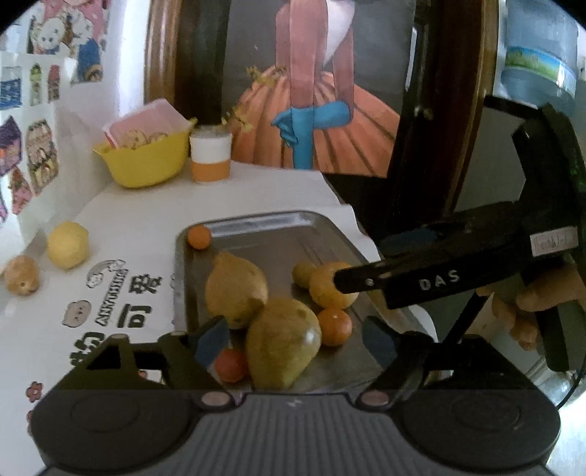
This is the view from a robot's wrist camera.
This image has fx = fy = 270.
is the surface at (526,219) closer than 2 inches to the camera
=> No
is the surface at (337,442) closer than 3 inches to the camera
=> Yes
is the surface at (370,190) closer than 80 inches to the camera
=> Yes
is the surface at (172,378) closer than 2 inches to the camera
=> No
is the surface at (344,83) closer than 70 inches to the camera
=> Yes
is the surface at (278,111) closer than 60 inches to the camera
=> Yes
